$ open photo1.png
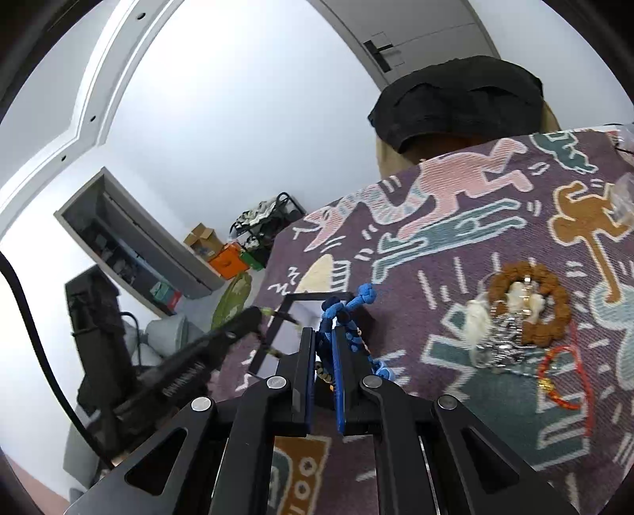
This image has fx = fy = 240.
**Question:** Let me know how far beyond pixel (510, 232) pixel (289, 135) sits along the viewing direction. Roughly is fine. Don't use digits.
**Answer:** One hundred thirty centimetres

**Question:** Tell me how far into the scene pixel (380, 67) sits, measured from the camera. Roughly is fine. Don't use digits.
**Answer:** One hundred five centimetres

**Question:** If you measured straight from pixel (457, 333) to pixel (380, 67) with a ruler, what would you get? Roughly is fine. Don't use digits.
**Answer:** One hundred fifty-five centimetres

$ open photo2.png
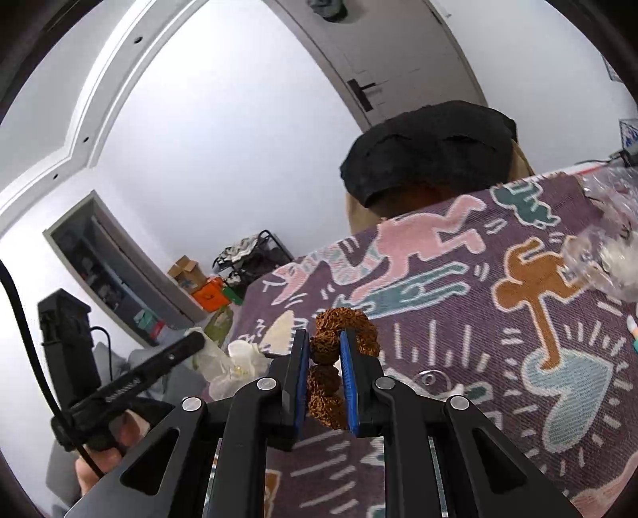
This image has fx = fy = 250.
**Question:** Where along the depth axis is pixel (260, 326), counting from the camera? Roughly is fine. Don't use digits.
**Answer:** Forty-nine centimetres

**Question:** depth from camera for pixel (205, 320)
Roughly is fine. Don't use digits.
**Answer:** Two hundred sixty centimetres

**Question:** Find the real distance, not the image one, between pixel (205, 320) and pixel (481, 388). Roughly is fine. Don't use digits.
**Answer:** Two hundred eighty-eight centimetres

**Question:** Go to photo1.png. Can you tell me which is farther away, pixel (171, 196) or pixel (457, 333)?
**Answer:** Pixel (171, 196)

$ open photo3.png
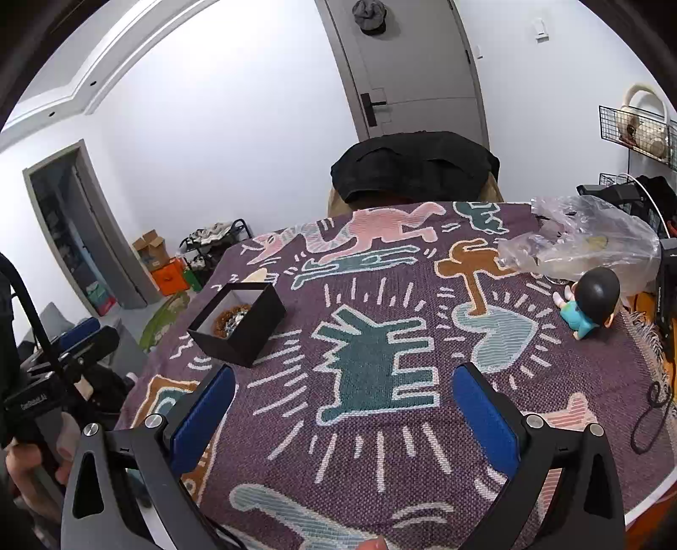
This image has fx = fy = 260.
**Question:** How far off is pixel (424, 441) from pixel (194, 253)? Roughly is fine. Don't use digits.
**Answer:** Two hundred thirty-one centimetres

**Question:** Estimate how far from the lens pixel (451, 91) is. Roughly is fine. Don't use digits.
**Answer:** One hundred nineteen centimetres

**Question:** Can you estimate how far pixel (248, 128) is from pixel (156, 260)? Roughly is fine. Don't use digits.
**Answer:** One hundred sixty-one centimetres

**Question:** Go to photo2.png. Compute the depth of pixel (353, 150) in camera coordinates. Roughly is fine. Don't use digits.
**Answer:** Sixty-three centimetres

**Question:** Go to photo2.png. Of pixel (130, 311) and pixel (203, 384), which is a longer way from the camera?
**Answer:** Pixel (130, 311)

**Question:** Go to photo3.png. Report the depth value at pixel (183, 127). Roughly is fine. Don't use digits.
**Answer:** One hundred forty-five centimetres

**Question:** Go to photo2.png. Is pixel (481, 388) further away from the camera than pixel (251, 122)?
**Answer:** Nope

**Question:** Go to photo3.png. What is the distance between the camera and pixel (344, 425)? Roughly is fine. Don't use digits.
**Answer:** Twenty-three centimetres

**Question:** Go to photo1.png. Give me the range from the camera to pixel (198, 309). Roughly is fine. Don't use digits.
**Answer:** Two hundred seventy-seven centimetres

